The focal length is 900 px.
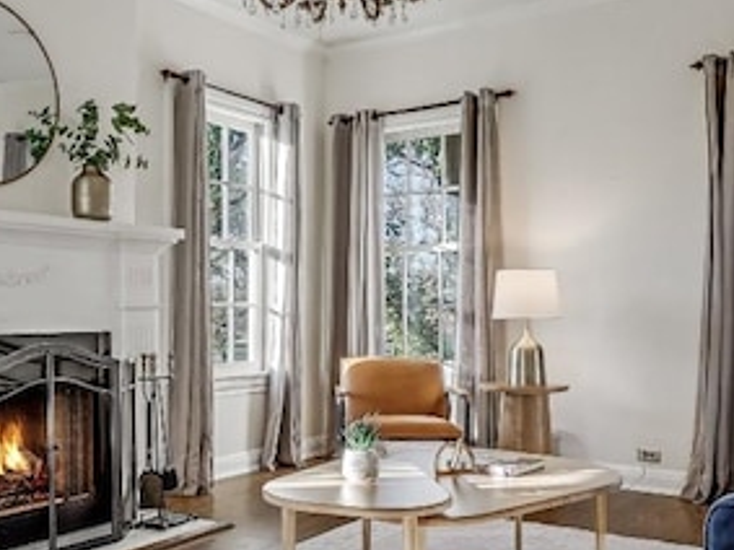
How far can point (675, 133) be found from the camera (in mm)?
5234

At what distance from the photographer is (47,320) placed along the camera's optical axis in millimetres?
3910

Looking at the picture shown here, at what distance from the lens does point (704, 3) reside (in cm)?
520

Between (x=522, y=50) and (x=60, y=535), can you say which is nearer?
(x=60, y=535)

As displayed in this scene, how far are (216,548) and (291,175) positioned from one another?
2.82 m

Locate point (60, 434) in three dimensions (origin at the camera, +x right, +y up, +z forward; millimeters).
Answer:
(-1374, -716, 3949)

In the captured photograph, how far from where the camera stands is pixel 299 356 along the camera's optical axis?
236 inches

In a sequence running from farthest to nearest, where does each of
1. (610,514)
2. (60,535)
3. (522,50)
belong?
1. (522,50)
2. (610,514)
3. (60,535)

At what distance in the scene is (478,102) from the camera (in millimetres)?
5765

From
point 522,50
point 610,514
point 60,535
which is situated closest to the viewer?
point 60,535

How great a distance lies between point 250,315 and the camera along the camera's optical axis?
5.91m

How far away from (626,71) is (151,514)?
3641 mm

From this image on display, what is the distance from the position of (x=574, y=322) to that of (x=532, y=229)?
25.0 inches

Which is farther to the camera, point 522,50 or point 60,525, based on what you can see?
point 522,50

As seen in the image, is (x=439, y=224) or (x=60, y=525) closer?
(x=60, y=525)

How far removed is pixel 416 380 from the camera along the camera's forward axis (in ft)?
17.6

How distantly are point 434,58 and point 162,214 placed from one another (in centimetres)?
214

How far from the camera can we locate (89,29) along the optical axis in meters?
4.44

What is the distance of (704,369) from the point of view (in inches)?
194

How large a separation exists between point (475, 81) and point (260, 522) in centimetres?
315

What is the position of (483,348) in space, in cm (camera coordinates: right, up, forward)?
(71, -47, 564)

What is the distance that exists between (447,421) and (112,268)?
2093 millimetres

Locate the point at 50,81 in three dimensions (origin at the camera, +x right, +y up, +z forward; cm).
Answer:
(-148, 90, 421)
